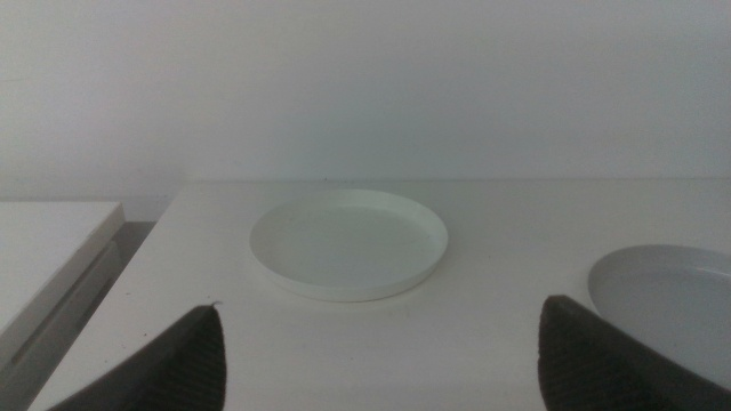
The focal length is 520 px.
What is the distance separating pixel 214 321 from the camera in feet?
0.366

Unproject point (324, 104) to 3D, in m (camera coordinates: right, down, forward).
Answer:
(-0.046, -0.116, 0.591)

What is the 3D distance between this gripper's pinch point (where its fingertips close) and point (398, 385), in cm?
24.0

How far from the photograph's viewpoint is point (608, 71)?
58.5 cm

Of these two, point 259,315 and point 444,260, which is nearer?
point 259,315

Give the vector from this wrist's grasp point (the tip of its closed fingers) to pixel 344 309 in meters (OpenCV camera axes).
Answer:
(-0.020, 0.052, 0.291)

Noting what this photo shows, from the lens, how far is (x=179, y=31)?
0.550m

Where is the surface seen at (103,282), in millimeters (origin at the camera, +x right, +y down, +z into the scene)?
(-263, 77, 523)

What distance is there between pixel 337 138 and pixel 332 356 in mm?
309

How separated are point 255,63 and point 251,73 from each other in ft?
0.040

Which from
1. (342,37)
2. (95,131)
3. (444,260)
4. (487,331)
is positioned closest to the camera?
(487,331)

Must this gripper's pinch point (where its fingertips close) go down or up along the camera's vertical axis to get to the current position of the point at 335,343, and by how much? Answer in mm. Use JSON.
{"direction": "down", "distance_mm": 69}

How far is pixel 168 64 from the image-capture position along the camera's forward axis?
0.566 m

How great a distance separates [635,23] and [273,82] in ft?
1.310

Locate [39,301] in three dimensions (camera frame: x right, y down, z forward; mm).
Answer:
(-266, 79, 424)

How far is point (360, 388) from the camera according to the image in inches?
13.36

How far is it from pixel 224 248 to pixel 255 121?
172 millimetres

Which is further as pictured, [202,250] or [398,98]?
[398,98]

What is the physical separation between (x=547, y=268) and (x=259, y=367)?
0.869 feet

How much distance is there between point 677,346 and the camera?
0.370m

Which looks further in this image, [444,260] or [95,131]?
[95,131]

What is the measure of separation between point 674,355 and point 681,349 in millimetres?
10

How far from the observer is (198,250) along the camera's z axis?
1.616 feet

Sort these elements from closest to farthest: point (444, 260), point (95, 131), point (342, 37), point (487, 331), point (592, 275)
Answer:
point (487, 331) → point (592, 275) → point (444, 260) → point (342, 37) → point (95, 131)

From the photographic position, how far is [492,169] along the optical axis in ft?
2.090

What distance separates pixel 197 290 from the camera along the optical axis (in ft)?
1.423

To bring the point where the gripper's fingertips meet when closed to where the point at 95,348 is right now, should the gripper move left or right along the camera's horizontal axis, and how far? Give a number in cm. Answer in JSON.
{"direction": "left", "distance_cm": 19.8}
